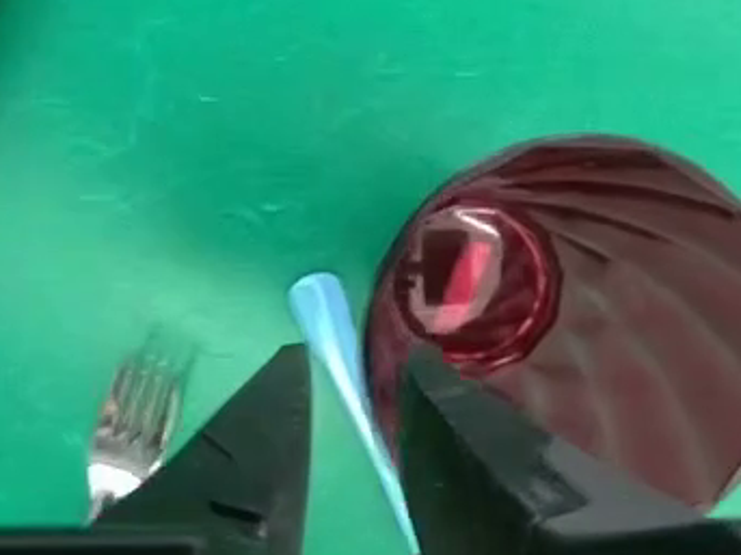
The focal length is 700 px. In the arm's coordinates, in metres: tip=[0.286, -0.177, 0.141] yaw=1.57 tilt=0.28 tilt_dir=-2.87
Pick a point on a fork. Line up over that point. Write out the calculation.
Fork: pixel (139, 417)
Spot straight below the gripper: (363, 283)
Gap right in the picture ≈ -0.082 m
Gap up in the picture ≈ -0.050 m
Picture right, in the arm's axes = (cos(yaw), sin(yaw)) = (cos(1.57), sin(1.57)) = (0.001, 1.000)
Picture up, in the arm's axes = (-sin(yaw), cos(yaw)) = (-1.000, 0.001)
Move = gap right · picture right + gap up · picture up = -0.082 · (0.001, 1.000) + (-0.050) · (-1.000, 0.001) = (0.050, -0.082) m
Goal = tip + move = (0.286, -0.177) + (0.050, -0.082) = (0.336, -0.259) m
Distance to move = √(0.050² + (-0.082)²) = 0.096 m
Already lined up (within 0.02 m)? 0.096 ≥ 0.02, so no
